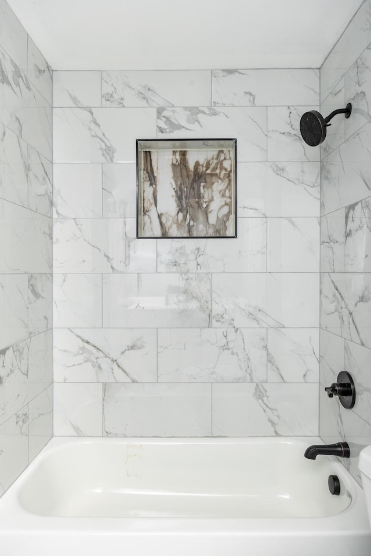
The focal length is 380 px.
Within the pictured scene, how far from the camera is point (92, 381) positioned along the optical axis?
2.12m

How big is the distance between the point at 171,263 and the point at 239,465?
1.15 metres

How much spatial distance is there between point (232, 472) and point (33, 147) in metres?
1.95

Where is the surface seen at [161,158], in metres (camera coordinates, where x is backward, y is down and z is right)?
(-2.15, -0.67, -0.13)

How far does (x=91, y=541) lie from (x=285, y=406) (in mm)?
1185

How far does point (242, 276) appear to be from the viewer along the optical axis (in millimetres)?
2105

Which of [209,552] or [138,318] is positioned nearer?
[209,552]

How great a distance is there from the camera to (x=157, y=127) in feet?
6.90

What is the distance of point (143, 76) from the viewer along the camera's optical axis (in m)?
2.10

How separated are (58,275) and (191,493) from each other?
4.53 feet

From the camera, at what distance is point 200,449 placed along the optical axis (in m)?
2.04

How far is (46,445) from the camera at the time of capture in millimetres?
2018

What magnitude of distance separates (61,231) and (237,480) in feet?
5.42

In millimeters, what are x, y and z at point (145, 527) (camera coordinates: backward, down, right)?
(-1372, 894, -144)

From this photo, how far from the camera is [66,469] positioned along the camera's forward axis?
201 cm

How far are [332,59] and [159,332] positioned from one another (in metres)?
1.66

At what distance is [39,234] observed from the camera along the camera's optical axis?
6.28ft

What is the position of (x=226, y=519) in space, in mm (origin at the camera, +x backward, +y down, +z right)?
(-1415, 894, 153)

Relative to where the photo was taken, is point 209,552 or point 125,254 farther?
point 125,254

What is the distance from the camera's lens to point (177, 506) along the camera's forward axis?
6.51 ft

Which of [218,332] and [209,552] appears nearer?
[209,552]
